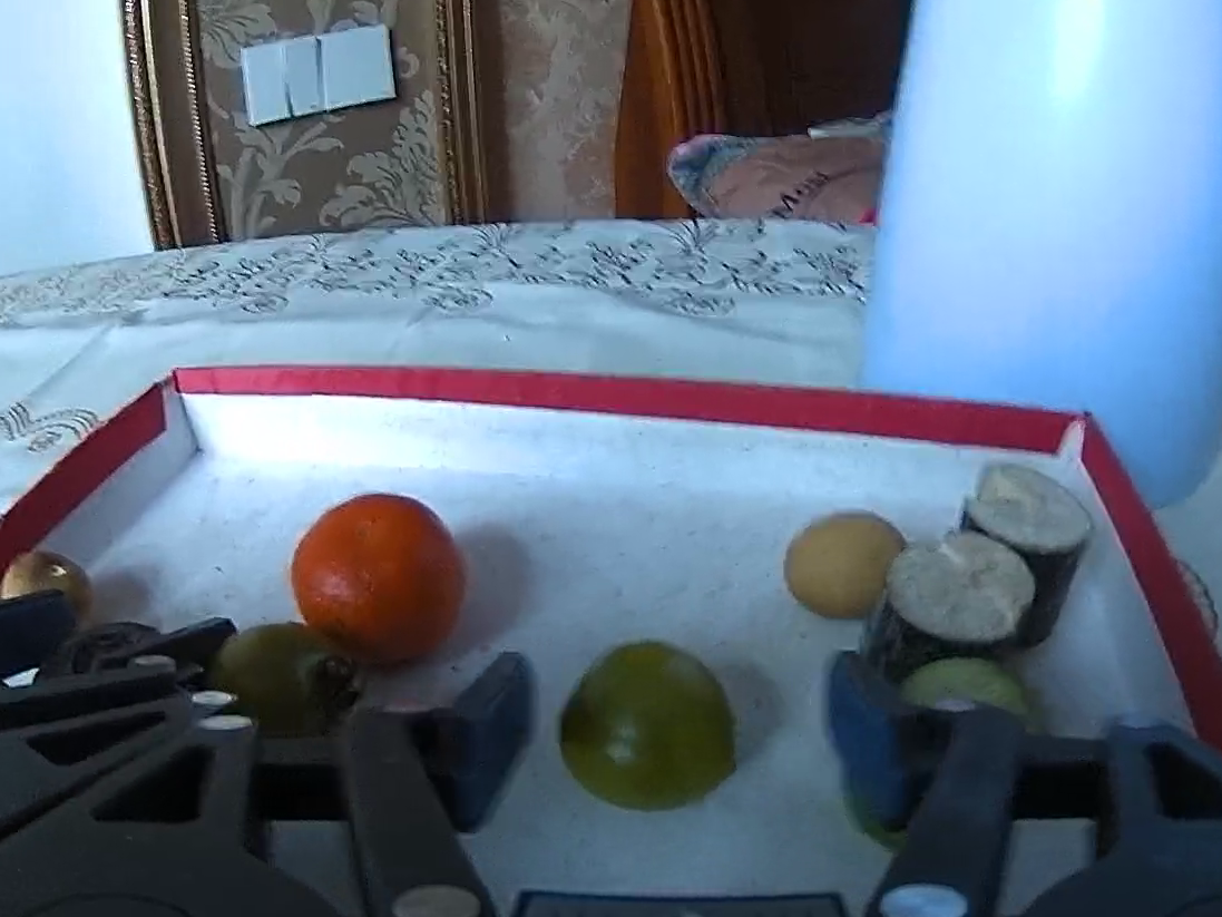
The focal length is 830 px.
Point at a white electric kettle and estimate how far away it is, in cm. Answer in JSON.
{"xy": [1078, 243], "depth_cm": 23.0}
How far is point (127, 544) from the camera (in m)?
0.236
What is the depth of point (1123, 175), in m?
0.217
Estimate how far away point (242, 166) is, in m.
0.796
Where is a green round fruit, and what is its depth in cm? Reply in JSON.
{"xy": [651, 720], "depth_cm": 14.8}
